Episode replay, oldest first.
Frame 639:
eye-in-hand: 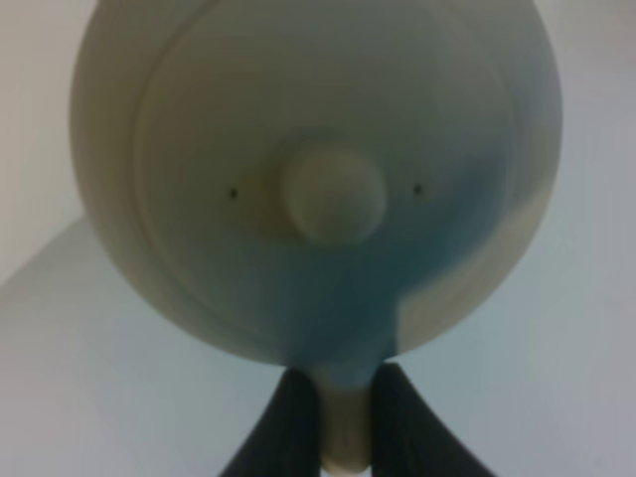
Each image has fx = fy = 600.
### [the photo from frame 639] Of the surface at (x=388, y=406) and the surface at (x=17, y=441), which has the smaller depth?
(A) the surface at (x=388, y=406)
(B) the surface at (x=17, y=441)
A

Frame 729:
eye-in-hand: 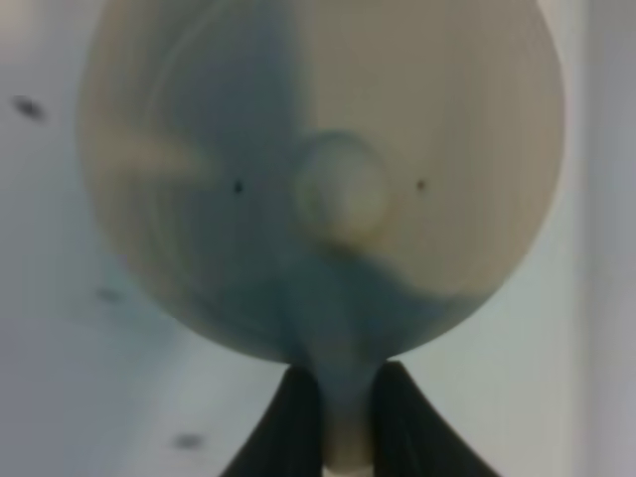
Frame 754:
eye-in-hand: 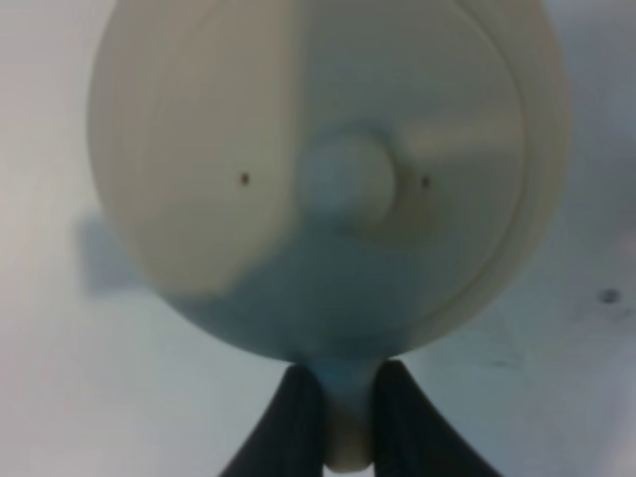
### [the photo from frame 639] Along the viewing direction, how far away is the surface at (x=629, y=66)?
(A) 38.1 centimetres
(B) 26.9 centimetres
B

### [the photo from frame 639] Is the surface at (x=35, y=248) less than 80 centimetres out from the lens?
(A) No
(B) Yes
B

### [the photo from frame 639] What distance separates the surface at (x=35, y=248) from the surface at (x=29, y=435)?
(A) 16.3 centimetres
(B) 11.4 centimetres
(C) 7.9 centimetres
B

